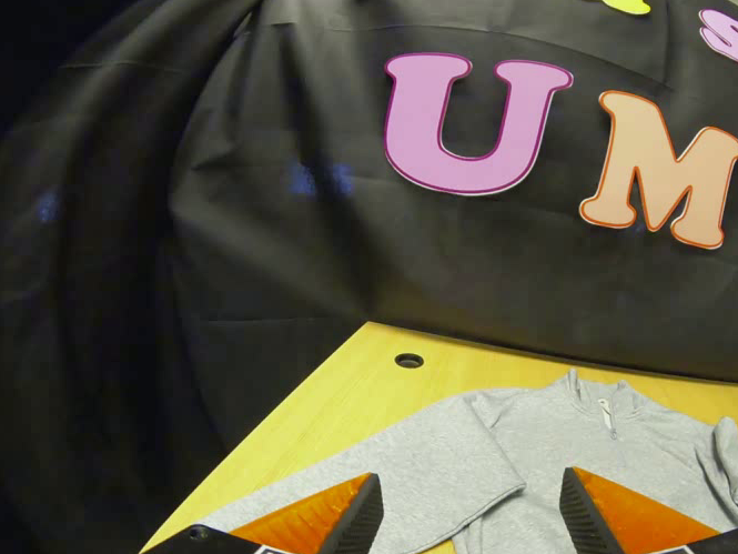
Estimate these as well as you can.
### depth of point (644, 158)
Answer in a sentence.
Its depth is about 439 mm.

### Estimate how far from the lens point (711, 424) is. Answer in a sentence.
I'd estimate 332 mm.

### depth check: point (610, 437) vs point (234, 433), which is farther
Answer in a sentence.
That would be point (234, 433).

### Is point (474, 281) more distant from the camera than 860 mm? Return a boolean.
False

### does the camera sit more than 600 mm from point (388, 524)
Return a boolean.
False

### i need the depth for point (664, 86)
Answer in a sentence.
It's roughly 385 mm from the lens.

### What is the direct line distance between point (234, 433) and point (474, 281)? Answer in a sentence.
It's about 711 mm.

